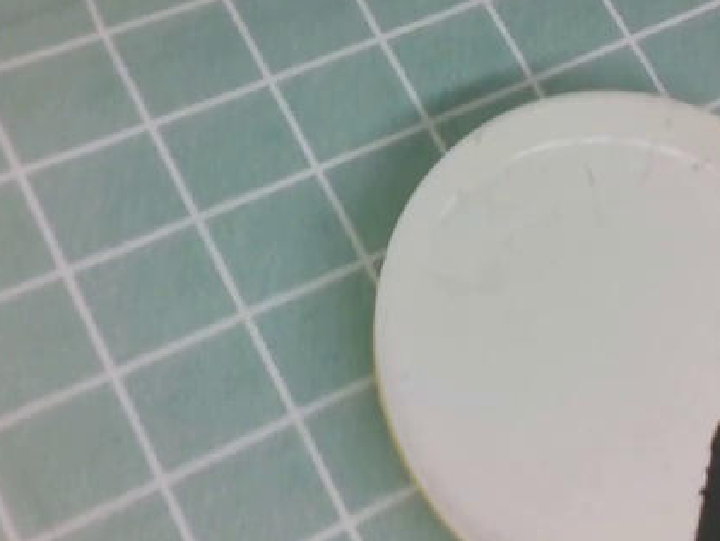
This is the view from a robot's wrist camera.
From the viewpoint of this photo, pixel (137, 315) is 390 millimetres away.
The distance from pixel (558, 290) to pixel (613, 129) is 72 millimetres.
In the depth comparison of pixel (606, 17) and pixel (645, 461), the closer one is pixel (645, 461).
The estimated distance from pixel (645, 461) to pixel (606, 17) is 188 millimetres.
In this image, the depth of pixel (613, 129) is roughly 408 millimetres.
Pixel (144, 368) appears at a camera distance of 383 millimetres.
